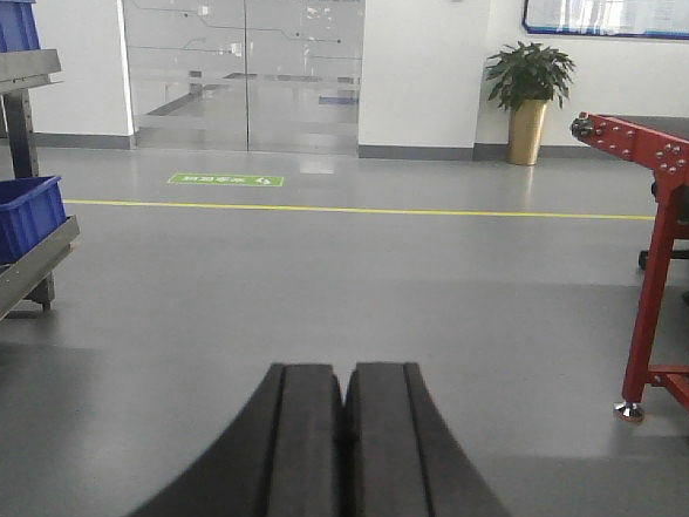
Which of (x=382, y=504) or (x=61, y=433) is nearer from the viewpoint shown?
(x=382, y=504)

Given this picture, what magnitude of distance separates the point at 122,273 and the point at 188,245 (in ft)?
1.252

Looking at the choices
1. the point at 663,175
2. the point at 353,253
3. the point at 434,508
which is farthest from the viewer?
the point at 353,253

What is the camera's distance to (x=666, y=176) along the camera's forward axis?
4.883 feet

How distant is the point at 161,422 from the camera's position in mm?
1550

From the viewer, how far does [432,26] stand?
14.017 feet

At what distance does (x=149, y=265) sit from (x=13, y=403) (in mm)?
943

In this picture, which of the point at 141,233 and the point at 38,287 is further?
the point at 141,233

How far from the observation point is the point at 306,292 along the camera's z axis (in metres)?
2.288

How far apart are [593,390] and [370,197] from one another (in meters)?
2.033

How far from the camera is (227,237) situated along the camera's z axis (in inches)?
111.09

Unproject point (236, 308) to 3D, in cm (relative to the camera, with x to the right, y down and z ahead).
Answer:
(-39.9, 18.6, 213.9)

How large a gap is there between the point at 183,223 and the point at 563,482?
86.14 inches

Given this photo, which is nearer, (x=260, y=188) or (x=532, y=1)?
(x=260, y=188)

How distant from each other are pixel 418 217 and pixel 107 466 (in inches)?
86.05

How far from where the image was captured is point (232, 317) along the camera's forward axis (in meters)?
2.081

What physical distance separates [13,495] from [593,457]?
1.382 metres

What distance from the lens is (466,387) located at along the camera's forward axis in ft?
5.744

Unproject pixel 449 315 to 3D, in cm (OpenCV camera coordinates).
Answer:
(38.9, 21.2, 215.9)

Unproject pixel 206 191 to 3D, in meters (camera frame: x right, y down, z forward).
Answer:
(-0.846, -0.412, 3.540)

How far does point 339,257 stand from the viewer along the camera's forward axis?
2629 millimetres

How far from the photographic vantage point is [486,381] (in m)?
1.782

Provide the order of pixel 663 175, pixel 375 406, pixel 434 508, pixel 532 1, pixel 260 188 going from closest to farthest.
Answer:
pixel 434 508 → pixel 375 406 → pixel 663 175 → pixel 260 188 → pixel 532 1
